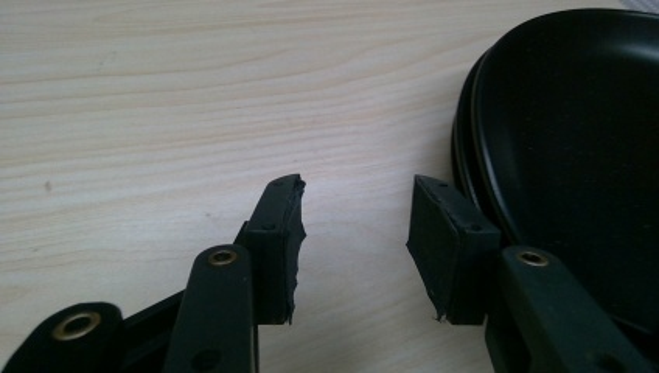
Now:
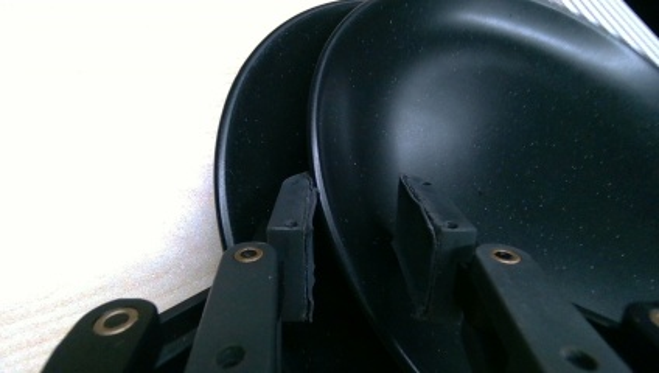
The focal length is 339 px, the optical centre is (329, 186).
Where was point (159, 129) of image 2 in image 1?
[376, 159]
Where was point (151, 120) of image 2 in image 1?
[368, 152]
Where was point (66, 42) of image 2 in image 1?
[297, 98]
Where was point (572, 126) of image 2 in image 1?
out of view
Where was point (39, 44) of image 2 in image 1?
[282, 102]
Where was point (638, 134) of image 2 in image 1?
out of view
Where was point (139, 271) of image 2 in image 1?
[391, 272]
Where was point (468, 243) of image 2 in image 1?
on the gripper
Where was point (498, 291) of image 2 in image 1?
on the gripper
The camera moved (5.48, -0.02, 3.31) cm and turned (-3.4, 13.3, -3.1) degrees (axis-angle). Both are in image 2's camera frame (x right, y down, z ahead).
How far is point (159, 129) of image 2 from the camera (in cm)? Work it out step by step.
Same point in image 1: (376, 159)
Lens distortion: small
Without the rotation = (376, 159) rotated by (3.4, -13.3, 3.1) degrees = (299, 139)
Shift in x = 299 - 159 = 140 px
Pixels from centre = 299 - 329 = -30 px
Depth = (focal length * move right - pixels from centre * move ahead) / shift = (339 * 5.48 - (-30) * 3.31) / 140 = (1857.72 - (-99.3)) / 140 = 1957.02 / 140 = 14.0 cm
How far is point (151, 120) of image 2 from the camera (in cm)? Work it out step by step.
Same point in image 1: (368, 152)
Lens distortion: small
Without the rotation = (368, 152) rotated by (3.4, -13.3, 3.1) degrees = (291, 132)
Shift in x = 291 - 151 = 140 px
Pixels from centre = 291 - 329 = -38 px
Depth = (focal length * move right - pixels from centre * move ahead) / shift = (339 * 5.48 - (-38) * 3.31) / 140 = (1857.72 - (-125.78)) / 140 = 1983.5 / 140 = 14.2 cm
